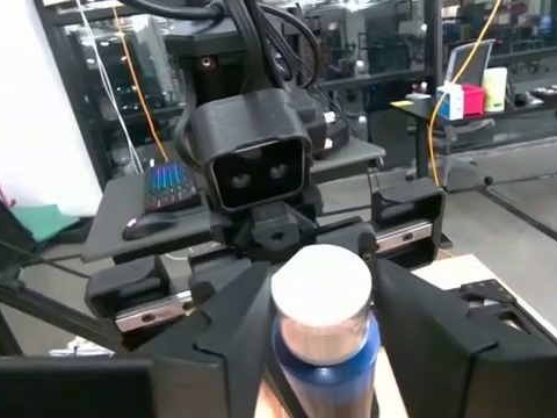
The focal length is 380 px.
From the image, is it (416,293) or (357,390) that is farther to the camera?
(357,390)

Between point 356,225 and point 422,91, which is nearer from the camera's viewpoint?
point 356,225

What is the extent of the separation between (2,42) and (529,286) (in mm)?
3969

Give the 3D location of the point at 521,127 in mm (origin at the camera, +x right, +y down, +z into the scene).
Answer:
(2450, -824, 3676)

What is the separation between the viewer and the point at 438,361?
6.8cm

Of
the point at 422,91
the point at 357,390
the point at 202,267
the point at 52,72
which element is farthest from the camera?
the point at 422,91

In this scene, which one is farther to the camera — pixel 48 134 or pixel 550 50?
pixel 550 50

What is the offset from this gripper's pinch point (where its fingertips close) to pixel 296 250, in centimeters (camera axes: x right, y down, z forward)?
(-0.5, 0.2, 8.1)

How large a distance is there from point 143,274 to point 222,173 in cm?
5.7

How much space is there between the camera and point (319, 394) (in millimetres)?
107

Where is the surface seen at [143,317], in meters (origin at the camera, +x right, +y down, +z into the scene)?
(-0.063, 0.050, 0.177)

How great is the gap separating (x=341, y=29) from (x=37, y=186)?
3.09 meters

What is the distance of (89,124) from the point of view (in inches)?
134.92

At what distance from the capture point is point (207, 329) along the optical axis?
0.07 metres

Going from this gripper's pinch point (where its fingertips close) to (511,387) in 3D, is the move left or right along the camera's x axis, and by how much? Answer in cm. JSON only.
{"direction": "right", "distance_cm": 1.7}

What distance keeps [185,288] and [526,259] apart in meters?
2.37

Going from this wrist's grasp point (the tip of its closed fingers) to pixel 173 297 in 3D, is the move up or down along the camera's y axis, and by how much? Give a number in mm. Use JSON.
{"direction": "down", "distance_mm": 24}

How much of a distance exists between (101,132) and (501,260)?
3.40m

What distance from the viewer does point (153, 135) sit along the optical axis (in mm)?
3600

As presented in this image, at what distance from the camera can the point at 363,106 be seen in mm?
3616

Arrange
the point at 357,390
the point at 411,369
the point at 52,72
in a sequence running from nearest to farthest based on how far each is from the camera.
the point at 411,369 → the point at 357,390 → the point at 52,72

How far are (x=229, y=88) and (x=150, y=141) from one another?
144.91 inches

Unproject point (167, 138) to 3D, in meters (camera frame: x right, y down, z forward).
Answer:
(-1.059, -0.673, 3.642)

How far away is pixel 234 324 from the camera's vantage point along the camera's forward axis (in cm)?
6.8

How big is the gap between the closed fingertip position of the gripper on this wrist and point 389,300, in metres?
0.02

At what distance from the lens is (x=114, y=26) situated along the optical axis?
3272 millimetres

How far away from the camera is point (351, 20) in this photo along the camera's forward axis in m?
3.48
